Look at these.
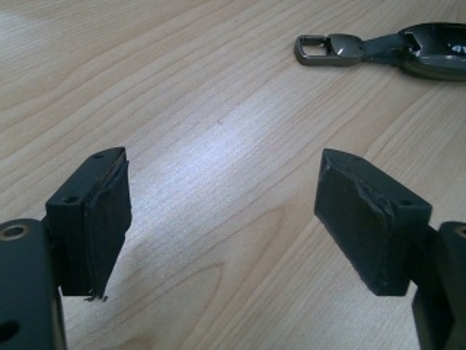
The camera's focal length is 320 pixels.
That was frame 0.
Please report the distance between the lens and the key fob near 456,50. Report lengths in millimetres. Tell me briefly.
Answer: The depth is 202 millimetres.
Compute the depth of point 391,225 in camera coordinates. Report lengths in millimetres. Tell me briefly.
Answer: Estimated at 75 millimetres.
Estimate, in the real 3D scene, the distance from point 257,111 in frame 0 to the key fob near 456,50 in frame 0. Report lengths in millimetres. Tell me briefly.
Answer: It's about 132 millimetres.
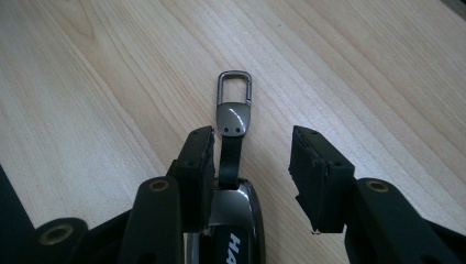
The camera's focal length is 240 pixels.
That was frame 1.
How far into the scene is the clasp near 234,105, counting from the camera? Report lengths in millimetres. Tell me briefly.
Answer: 142 millimetres from the camera.
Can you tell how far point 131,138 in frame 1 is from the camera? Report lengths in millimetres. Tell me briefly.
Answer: Roughly 153 millimetres from the viewpoint.
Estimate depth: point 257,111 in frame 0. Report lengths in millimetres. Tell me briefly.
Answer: 173 millimetres.
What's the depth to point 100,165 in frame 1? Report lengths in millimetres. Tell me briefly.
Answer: Around 152 millimetres.
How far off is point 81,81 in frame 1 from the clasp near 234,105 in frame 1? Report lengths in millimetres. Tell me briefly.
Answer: Just about 109 millimetres.
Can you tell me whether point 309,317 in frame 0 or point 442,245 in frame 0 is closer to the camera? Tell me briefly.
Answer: point 442,245 in frame 0
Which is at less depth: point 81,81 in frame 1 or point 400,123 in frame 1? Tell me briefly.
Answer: Point 400,123 in frame 1 sits closer.
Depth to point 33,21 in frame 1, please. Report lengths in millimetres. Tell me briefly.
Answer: The camera is 175 millimetres from point 33,21 in frame 1.
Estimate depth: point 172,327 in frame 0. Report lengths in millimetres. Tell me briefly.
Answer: Roughly 115 millimetres.
